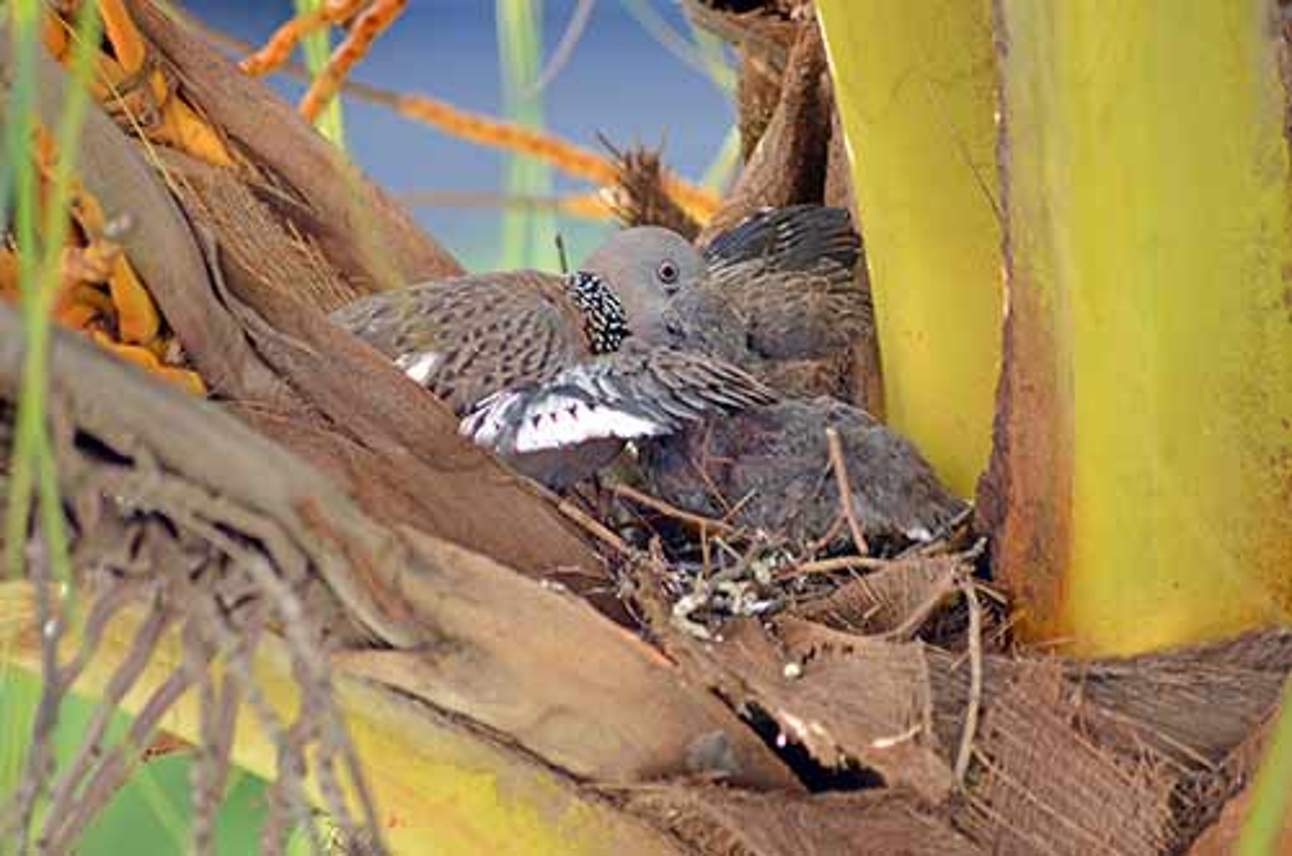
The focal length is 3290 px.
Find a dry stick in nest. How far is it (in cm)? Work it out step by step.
Position in the image: (972, 673)
Opposite edges: (962, 784), (972, 577)
Apparent size = √((972 - 962)² + (784 - 577)²) = 207 px
Actual size ≈ 6.2 cm
Distance from the camera = focal length × actual size / apparent size = 3290 × 6.2 / 207 = 98.5 cm
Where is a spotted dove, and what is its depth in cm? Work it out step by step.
Position in the image: (556, 353)
Opposite edges: (334, 316), (768, 394)
Apparent size = √((768 - 334)² + (394 - 316)²) = 441 px
Actual size ≈ 15.4 cm
Distance from the camera = focal length × actual size / apparent size = 3290 × 15.4 / 441 = 114.9 cm
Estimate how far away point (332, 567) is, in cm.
83.2
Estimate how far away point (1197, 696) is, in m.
0.960
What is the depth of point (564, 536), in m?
0.984
